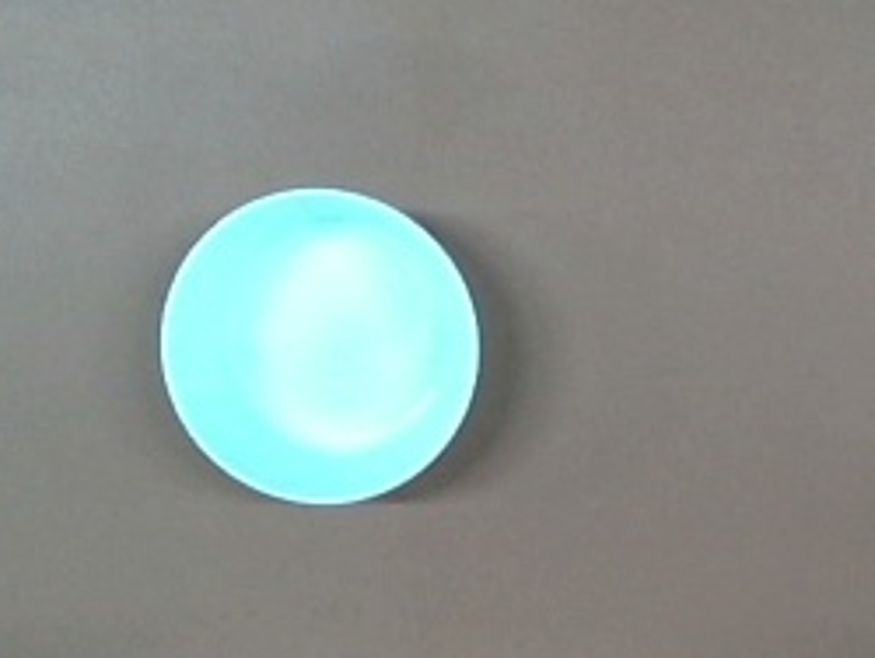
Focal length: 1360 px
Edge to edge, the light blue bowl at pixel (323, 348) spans 12 centimetres.
